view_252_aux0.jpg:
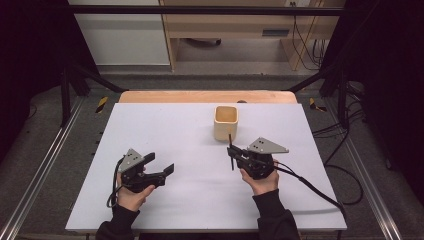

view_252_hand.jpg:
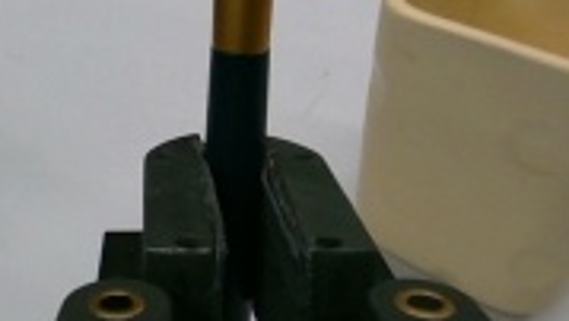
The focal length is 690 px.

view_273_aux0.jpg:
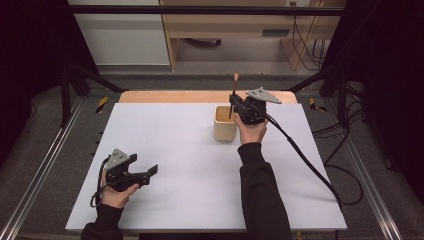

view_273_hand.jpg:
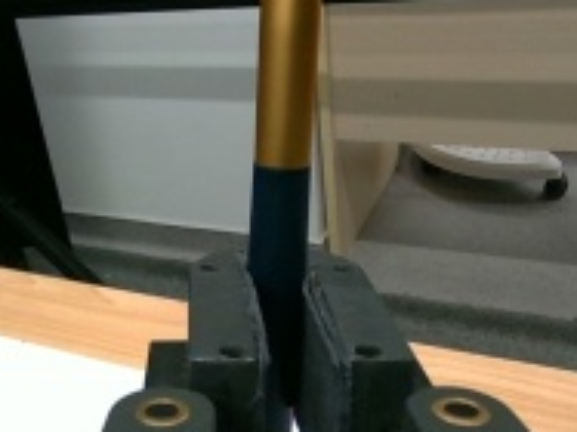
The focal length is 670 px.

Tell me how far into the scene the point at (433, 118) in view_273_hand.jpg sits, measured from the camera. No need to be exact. 135 cm
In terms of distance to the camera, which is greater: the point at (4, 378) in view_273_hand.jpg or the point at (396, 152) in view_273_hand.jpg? The point at (396, 152) in view_273_hand.jpg
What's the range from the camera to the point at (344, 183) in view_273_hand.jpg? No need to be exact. 153 cm
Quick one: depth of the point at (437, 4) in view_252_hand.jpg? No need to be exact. 26 cm
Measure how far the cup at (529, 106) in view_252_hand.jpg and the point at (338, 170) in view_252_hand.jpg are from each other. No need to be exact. 13 cm
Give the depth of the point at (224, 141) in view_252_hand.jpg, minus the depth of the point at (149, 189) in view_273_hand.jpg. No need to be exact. -156 cm
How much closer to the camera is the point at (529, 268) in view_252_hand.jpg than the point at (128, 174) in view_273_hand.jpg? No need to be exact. 140 cm
